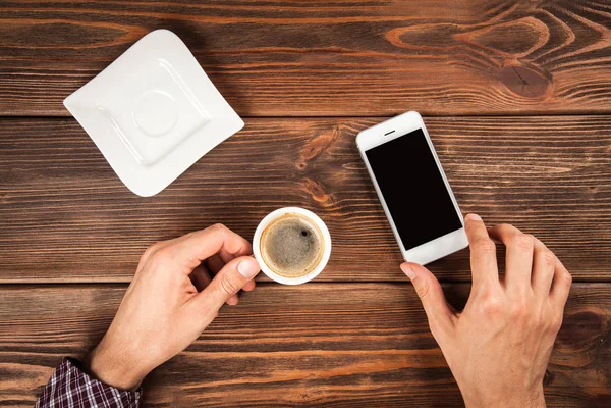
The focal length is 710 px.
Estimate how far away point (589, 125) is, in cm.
62.0
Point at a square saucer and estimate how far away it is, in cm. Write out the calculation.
Pixel: (154, 113)
Edge pixels: (85, 128), (223, 99)
Apparent size = √((223 - 85)² + (128 - 99)²) = 141 px
Actual size ≈ 11.9 cm
Distance = focal length · actual size / apparent size = 710 · 11.9 / 141 = 59.9 cm
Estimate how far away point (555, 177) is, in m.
0.62
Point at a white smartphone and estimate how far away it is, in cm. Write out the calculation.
Pixel: (411, 189)
Edge pixels: (385, 121), (442, 256)
Apparent size = √((442 - 385)² + (256 - 121)²) = 147 px
Actual size ≈ 12.5 cm
Distance = focal length · actual size / apparent size = 710 · 12.5 / 147 = 60.4 cm
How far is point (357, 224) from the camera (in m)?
0.62
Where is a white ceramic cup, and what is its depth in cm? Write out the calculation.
Pixel: (308, 216)
Edge pixels: (258, 225), (326, 264)
Apparent size = √((326 - 258)² + (264 - 225)²) = 78 px
Actual size ≈ 6.4 cm
Distance = focal length · actual size / apparent size = 710 · 6.4 / 78 = 58.3 cm
